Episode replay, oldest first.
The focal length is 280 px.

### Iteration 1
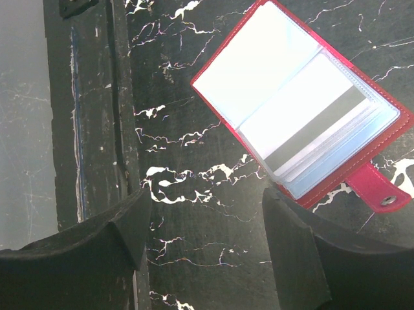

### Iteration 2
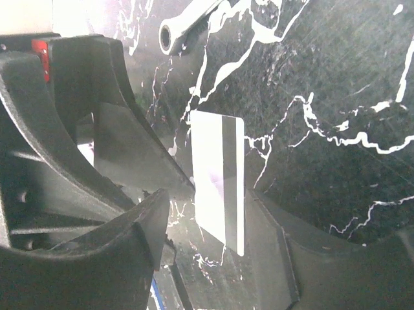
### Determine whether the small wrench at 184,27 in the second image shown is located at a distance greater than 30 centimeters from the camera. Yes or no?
no

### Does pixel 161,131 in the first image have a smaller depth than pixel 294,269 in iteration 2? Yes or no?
no


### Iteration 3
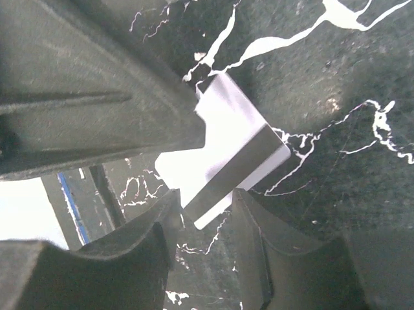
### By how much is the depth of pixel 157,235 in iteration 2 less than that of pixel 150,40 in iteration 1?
19.1 centimeters

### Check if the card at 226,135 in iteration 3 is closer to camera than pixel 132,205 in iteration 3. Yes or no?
yes

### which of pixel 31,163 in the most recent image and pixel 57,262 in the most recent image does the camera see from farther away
pixel 31,163 in the most recent image

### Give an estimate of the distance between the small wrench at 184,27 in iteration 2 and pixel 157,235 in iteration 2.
11.9 centimeters

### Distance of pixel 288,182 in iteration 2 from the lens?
13.0 centimeters

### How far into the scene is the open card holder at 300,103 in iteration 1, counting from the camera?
21.5 centimeters

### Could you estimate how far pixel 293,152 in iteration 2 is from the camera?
12.4 centimeters

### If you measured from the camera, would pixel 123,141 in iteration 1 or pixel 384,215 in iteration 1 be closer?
pixel 384,215 in iteration 1

